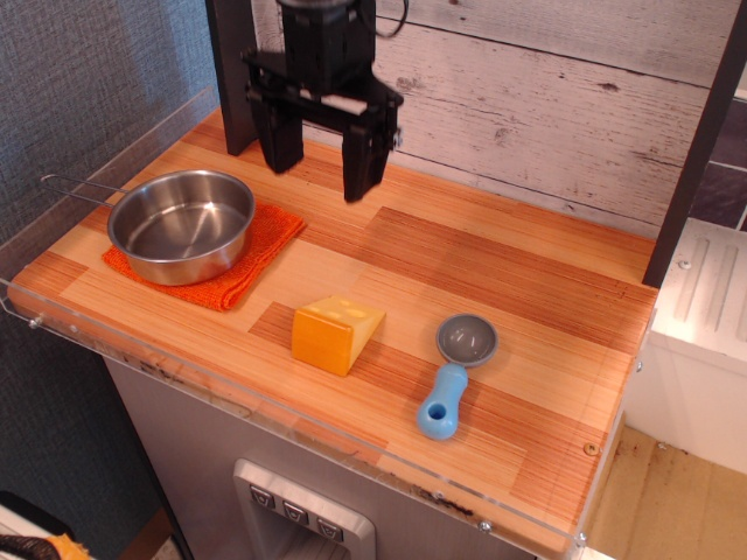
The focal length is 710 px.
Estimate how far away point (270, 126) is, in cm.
40.4
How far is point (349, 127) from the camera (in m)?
0.375
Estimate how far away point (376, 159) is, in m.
0.403
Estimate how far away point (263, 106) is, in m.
0.396
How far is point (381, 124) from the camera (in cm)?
37.4
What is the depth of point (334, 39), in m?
0.355
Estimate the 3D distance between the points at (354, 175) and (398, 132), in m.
0.035
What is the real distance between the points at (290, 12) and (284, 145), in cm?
9.6
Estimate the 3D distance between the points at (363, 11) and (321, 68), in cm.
3.9
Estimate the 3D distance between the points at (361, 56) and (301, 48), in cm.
3.7
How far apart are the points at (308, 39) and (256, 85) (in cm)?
5.9
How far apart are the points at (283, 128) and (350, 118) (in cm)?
5.2
